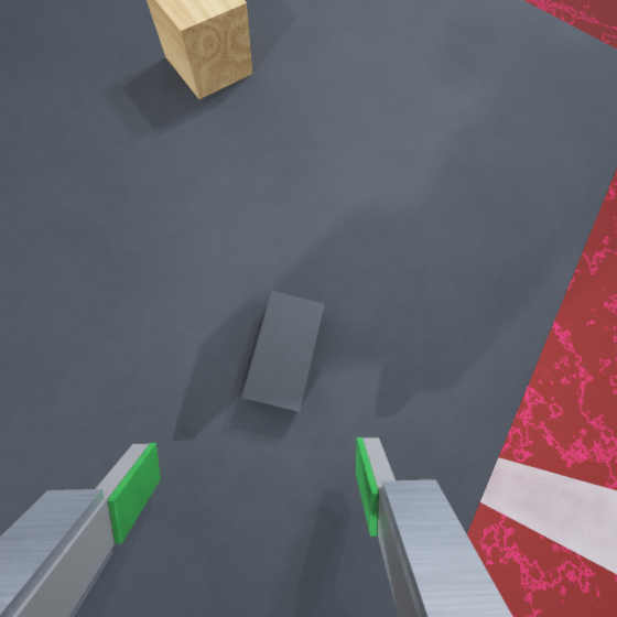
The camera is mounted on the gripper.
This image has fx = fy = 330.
the block at (283, 352) fingertip range (centimeters)	4.4
the cube at (205, 41) sideways distance from gripper (centimeters; positive means right)	-3.2
the cube at (205, 41) forward separation from the jaw tips along the gripper's axis (centimeters)	7.7
required lateral move for the surface at (56, 160)	left
the surface at (90, 368) lateral displacement relative to the gripper (centimeters; count right as positive)	-7.9
fingertips → the surface at (183, 268) (centimeters)	9.7
the surface at (56, 160) camera range (centimeters)	17.5
